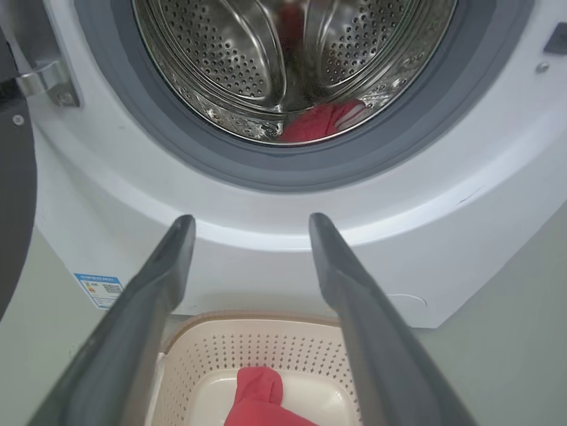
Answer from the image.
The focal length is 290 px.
What's farther from the viewpoint: the spot at (280, 110) or the spot at (168, 104)?

the spot at (280, 110)

What's farther from the viewpoint: the spot at (551, 374) or the spot at (277, 258)?

the spot at (551, 374)

Can you estimate how far the spot at (277, 258) is from the spot at (168, 104)?

22.4cm

